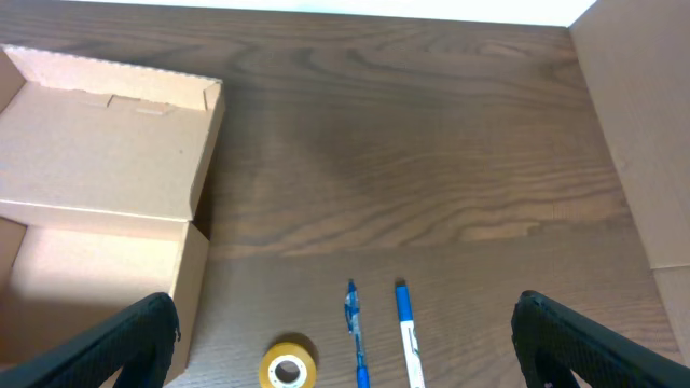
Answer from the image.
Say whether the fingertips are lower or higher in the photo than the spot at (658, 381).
Higher.
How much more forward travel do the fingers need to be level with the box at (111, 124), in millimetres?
260 millimetres.
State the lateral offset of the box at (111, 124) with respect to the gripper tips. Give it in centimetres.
22.5 centimetres left.
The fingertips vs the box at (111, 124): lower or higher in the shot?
Lower.
